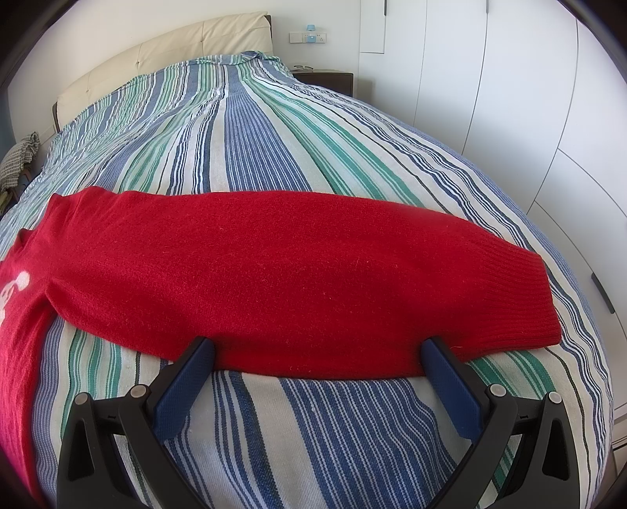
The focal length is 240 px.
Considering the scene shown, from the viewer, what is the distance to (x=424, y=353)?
89 mm

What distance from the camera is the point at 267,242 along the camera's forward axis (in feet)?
0.373

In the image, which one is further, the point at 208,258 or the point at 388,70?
the point at 388,70

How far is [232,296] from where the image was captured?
0.313 ft

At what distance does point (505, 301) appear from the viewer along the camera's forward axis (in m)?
0.096

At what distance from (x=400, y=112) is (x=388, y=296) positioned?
1.429m

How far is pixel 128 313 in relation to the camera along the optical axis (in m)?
0.095

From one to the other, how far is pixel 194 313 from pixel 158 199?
11.4 cm

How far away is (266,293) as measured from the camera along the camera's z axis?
0.311ft

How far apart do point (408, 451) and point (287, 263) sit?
90 millimetres

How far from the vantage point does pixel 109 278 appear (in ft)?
0.334

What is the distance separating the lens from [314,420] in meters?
0.074

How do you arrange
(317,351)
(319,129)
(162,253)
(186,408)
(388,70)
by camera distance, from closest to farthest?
(186,408)
(317,351)
(162,253)
(319,129)
(388,70)

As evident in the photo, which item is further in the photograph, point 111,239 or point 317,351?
point 111,239

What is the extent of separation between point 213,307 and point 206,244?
0.119 ft

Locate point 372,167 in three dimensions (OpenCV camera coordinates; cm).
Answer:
(4.3, -7.8, 17.0)

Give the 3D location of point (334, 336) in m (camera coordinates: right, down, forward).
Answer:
(0.007, 0.026, 0.090)
